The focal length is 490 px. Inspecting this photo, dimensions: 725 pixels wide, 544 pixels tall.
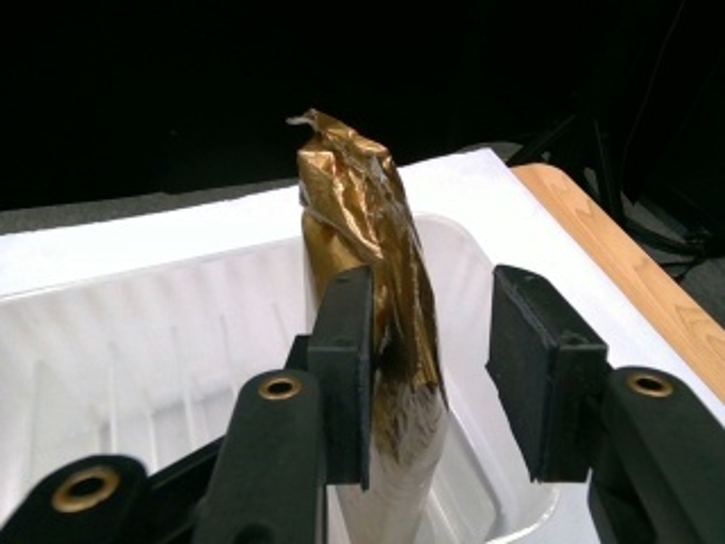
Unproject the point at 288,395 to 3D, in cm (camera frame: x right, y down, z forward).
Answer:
(-1.0, 1.7, 6.7)

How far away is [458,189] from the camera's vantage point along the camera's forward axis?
0.412 metres

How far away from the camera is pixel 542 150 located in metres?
1.319

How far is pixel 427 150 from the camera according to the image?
1.445 m

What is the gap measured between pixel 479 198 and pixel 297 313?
0.214m

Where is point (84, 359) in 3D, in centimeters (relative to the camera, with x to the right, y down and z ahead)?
(-12.6, 4.0, 23.1)

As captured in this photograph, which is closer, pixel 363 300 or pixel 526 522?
pixel 363 300

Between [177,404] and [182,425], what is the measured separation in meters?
0.012

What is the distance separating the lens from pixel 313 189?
0.110 meters

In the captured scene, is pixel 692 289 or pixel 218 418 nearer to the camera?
pixel 218 418

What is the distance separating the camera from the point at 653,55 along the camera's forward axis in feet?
3.630

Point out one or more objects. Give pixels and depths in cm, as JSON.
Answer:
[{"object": "translucent plastic tub", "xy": [116, 375], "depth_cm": 24.2}, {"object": "gold bag", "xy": [363, 225], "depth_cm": 10.2}]

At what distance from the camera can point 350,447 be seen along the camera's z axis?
0.247 feet

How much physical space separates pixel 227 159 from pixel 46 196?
1.368 ft

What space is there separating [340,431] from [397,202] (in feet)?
0.154

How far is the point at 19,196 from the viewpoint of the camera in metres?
1.166

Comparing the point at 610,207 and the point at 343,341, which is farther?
the point at 610,207

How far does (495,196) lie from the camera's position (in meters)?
0.407
